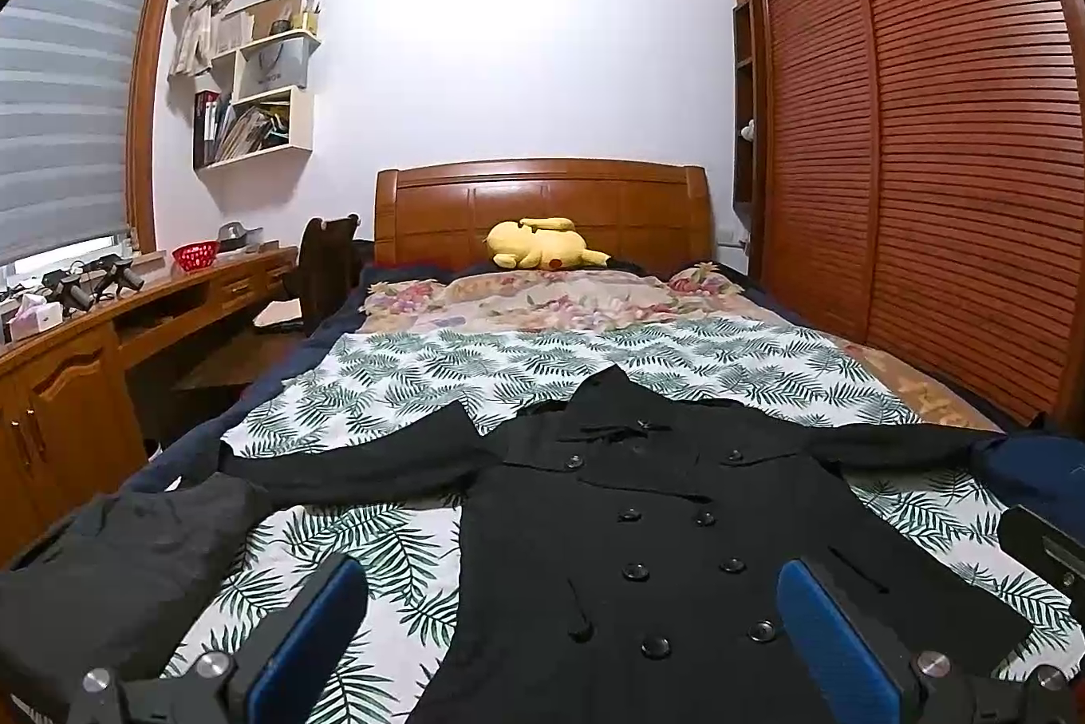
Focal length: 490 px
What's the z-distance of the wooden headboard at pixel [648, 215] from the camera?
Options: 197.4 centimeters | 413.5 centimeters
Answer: 197.4 centimeters
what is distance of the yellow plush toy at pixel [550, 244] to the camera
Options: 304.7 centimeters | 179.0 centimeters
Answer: 179.0 centimeters
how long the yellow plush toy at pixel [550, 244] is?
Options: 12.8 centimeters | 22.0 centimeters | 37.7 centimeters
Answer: 37.7 centimeters
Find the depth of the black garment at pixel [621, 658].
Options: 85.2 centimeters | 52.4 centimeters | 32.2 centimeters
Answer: 32.2 centimeters
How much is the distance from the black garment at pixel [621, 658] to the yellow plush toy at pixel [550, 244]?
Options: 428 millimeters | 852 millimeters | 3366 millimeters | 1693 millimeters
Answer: 1693 millimeters
